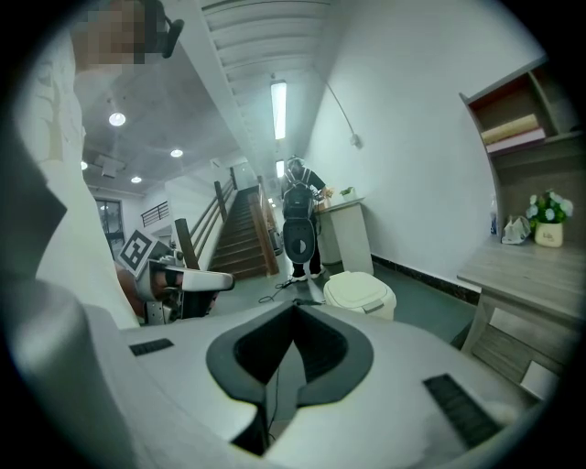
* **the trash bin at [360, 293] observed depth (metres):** 0.44
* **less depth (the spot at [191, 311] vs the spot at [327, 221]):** spot at [191, 311]
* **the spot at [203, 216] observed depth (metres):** 2.83
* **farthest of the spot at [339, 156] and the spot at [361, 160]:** spot at [339, 156]
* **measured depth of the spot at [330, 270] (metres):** 1.73
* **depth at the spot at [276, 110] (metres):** 1.58
